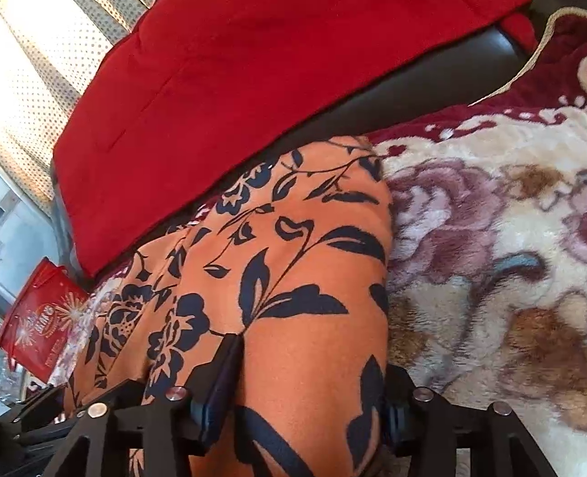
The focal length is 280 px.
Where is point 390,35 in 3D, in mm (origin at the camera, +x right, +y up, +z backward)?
(138, 301, -311)

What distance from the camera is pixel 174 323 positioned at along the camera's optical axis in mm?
149

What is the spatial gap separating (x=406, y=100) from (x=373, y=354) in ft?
1.217

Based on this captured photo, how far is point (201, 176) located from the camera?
0.500 m

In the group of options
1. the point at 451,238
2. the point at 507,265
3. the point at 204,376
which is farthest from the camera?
the point at 451,238

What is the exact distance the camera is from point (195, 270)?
175 millimetres

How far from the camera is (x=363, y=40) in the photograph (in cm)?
32.9

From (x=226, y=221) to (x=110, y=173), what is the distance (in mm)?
606

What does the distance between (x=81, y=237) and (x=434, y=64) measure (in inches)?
39.62

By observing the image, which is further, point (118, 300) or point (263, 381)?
point (118, 300)

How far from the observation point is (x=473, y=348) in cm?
10.4

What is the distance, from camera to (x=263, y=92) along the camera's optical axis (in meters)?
0.412

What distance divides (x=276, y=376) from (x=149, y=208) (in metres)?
0.599

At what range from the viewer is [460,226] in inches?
6.19

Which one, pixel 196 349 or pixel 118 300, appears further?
pixel 118 300

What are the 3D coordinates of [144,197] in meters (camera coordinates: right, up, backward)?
(-0.339, 0.099, -0.571)

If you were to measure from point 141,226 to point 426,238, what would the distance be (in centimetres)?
62.0

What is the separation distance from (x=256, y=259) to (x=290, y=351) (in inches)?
2.77

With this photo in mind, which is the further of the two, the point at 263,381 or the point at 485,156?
the point at 485,156

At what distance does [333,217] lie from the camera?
0.143 meters

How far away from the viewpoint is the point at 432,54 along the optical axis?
0.300 meters

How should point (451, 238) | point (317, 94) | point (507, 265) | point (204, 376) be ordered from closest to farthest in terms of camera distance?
point (204, 376), point (507, 265), point (451, 238), point (317, 94)

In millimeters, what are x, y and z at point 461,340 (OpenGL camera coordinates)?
(81, -47, -110)
